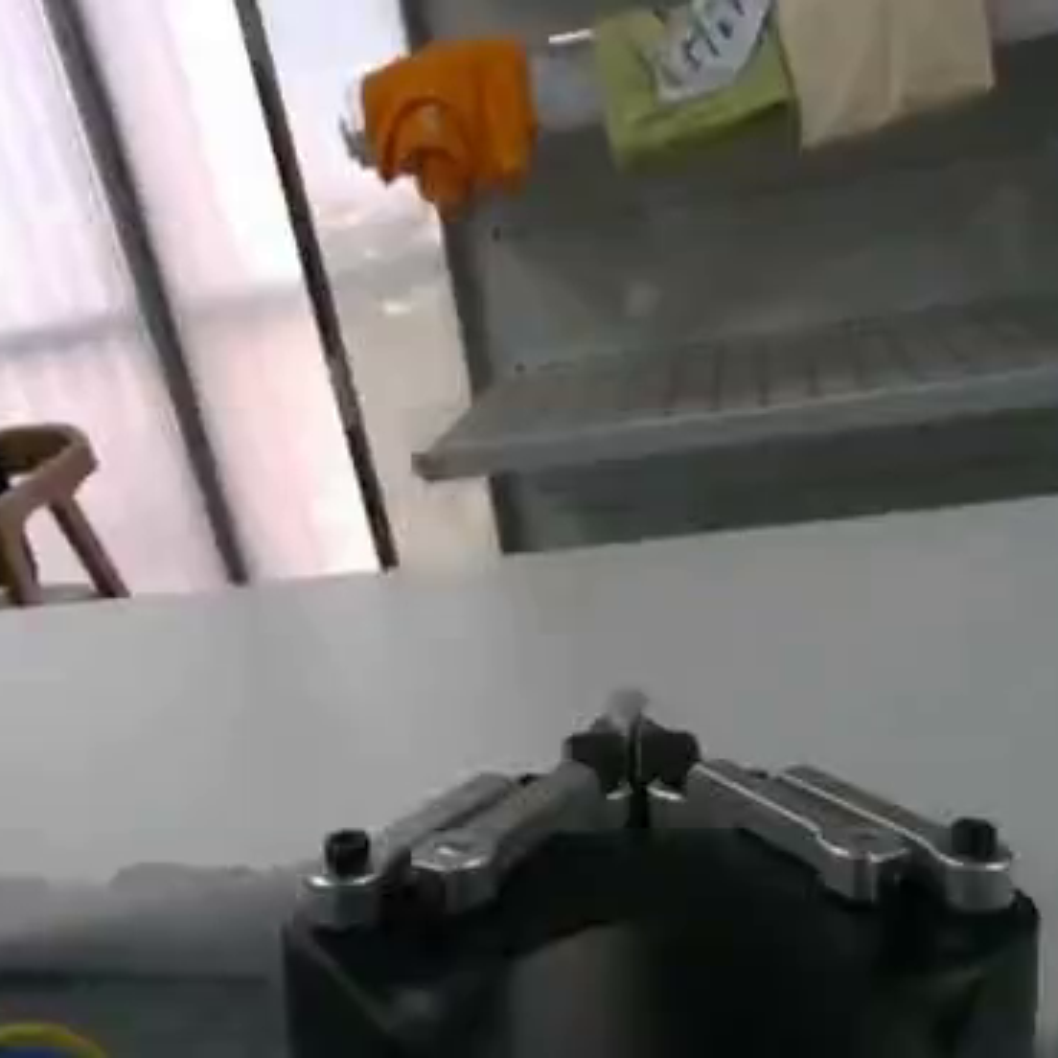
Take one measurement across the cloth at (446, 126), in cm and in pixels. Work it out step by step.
Real span ≈ 18.3 cm
Endpoints: (369, 139), (534, 113)
Apparent span = √((534 − 369)² + (139 − 113)²) = 167 px
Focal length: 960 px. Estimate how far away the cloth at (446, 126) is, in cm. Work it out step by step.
Distance = focal length × real span / apparent span = 960 × 18.3 / 167 = 105.2 cm
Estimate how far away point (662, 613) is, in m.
0.470
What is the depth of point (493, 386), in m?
1.400
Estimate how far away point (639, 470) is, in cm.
144.8
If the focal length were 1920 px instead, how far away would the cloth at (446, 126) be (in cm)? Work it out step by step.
Distance = focal length × real span / apparent span = 1920 × 18.3 / 167 = 210.4 cm
